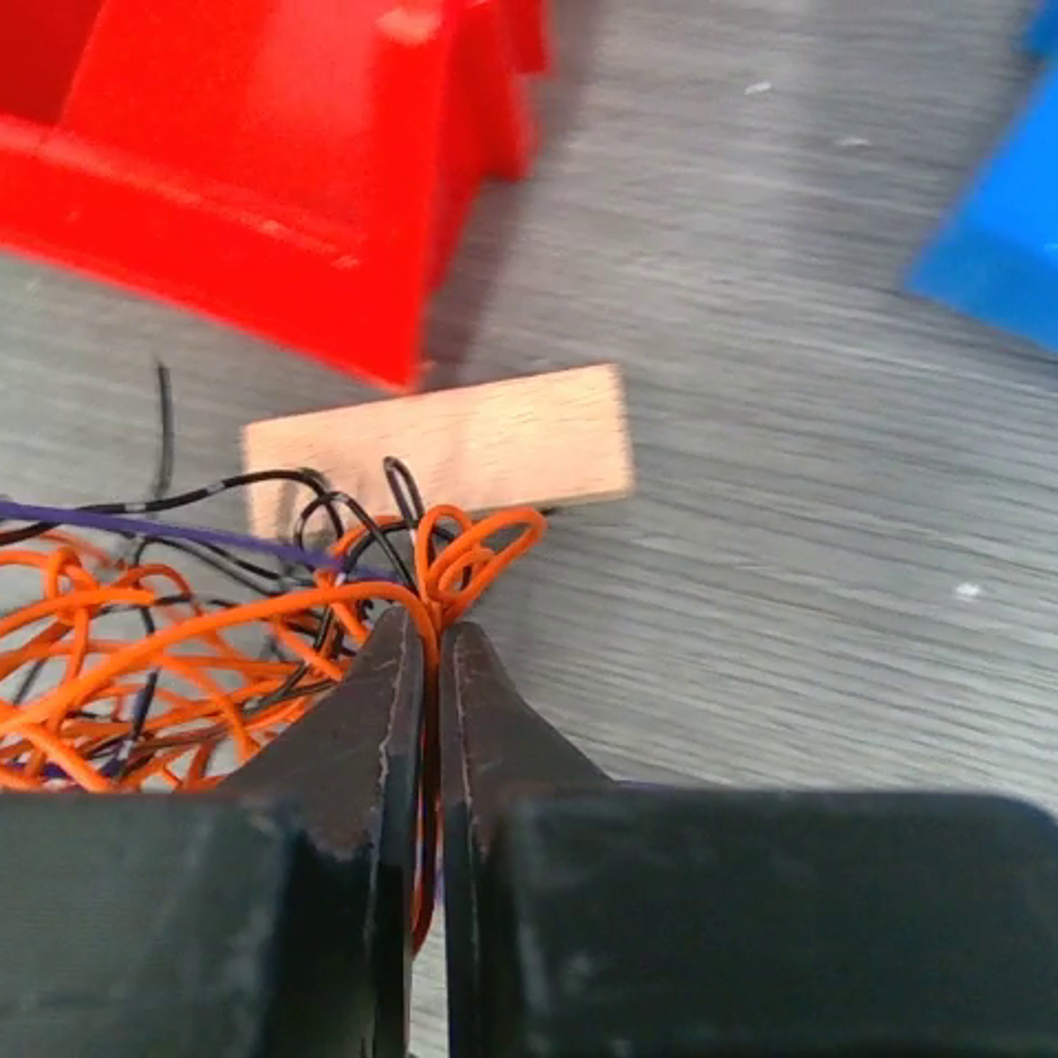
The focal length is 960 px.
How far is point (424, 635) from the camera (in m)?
0.135
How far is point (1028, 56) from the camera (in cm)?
18.2
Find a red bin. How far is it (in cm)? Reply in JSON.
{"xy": [234, 153], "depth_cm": 21.0}
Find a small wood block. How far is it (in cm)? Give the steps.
Position in the image: (512, 441)
Opposite edges: (429, 394), (445, 503)
Size in the image = √((445 − 429)² + (503 − 394)²) = 110 px
Physical size ≈ 2.1 cm
Distance = focal length × physical size ÷ size in the image = 960 × 2.1 ÷ 110 = 18.3 cm
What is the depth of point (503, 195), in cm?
20.0
